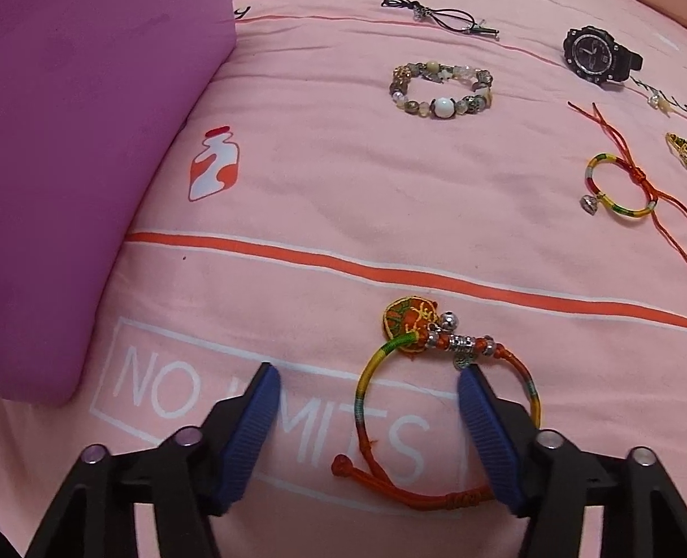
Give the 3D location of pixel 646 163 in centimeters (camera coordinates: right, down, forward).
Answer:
(19.6, -7.8, 15.2)

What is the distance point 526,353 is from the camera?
0.112 metres

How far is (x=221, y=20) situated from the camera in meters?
0.191

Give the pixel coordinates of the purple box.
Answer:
[31,129]

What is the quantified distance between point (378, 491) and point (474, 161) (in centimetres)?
14.8

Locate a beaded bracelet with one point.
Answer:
(439, 91)

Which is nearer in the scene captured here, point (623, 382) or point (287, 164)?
point (623, 382)

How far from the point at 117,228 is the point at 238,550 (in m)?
0.148

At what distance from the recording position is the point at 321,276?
132 mm

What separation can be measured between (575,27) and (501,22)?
130 mm

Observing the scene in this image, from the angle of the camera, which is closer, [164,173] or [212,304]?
[212,304]

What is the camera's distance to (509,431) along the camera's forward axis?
75 millimetres

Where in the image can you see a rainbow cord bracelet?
[369,401]

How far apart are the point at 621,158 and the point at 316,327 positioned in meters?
0.205

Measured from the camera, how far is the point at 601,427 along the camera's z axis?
3.72 inches

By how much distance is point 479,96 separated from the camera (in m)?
0.173

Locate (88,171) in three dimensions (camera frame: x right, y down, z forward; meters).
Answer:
(-0.109, -0.045, 0.112)

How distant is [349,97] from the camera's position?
0.182 metres

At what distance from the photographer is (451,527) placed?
8.8cm

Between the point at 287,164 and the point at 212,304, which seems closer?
the point at 212,304
